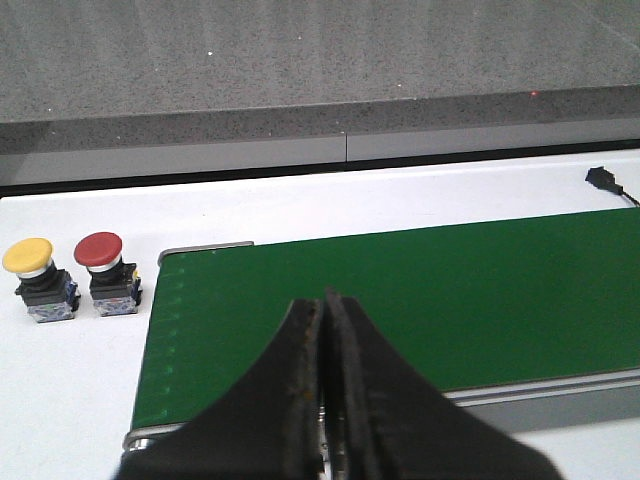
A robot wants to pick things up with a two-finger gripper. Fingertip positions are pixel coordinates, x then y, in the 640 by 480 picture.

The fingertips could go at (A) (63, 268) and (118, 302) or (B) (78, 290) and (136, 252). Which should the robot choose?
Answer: B

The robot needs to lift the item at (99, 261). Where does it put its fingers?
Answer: [[73, 286], [142, 256]]

